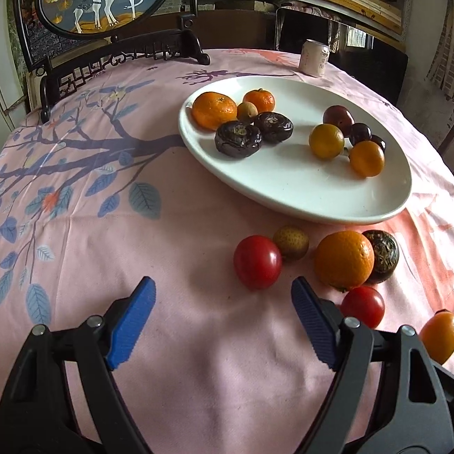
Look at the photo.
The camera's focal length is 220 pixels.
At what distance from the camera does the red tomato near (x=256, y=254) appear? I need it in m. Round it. 0.12
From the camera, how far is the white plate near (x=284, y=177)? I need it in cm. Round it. 18
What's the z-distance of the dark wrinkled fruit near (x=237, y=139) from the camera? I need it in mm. 172
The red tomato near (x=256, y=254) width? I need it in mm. 28
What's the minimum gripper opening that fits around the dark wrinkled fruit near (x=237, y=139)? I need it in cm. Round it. 4
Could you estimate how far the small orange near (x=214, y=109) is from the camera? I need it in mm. 183
